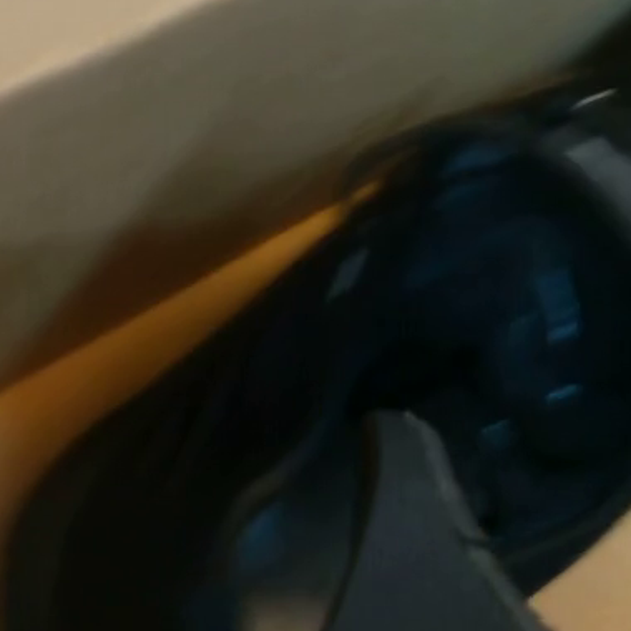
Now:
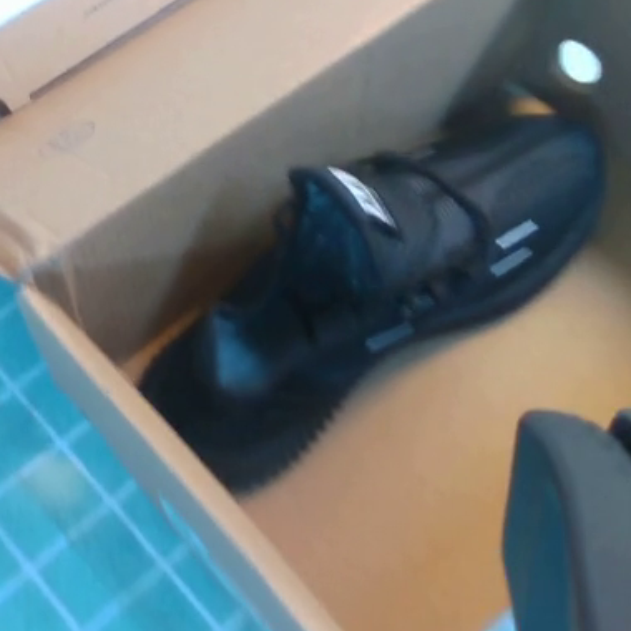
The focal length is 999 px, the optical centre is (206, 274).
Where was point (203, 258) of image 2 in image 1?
[147, 243]
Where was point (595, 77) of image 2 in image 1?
out of view
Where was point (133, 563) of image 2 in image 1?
out of view
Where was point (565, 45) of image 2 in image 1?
out of view
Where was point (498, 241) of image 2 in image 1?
out of view
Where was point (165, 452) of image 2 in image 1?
out of view
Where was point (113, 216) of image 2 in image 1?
out of view
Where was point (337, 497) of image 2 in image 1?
out of view
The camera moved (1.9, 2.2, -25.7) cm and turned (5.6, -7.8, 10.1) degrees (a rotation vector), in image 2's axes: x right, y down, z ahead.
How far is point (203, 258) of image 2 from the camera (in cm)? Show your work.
In image 1: (147, 243)
Lens distortion: small
Without the rotation = (147, 243) rotated by (-5.6, 7.8, -10.1) degrees = (287, 339)
Disparity in x = 287 - 203 = 84 px
Pixels from centre = 287 - 206 = 81 px
Depth = (focal length × move right - pixels from centre × move ahead) / disparity = (999 × 1.9 - 81 × (-25.7)) / 84 = (1898.1 - (-2081.7)) / 84 = 3979.8 / 84 = 47.4 cm
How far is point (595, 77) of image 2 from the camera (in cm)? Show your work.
In image 1: out of view, so can't triangulate
Depth ≈ 51.7 cm
